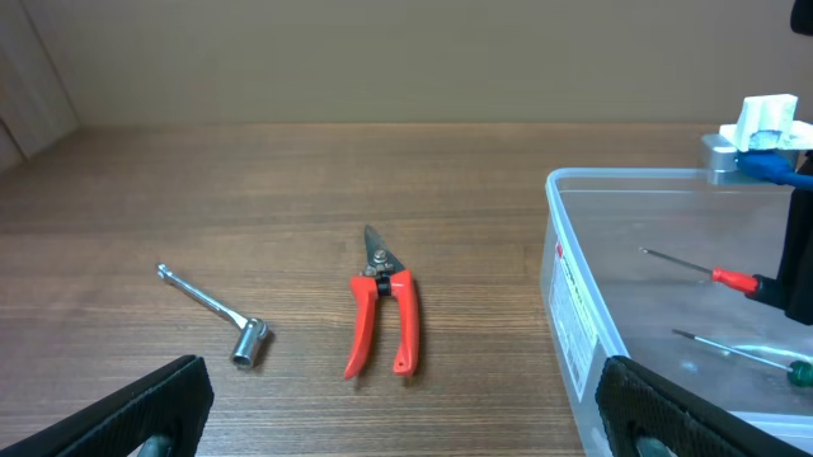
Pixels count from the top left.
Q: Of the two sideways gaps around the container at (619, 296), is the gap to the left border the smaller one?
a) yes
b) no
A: b)
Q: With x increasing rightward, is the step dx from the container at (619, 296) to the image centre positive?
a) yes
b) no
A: b)
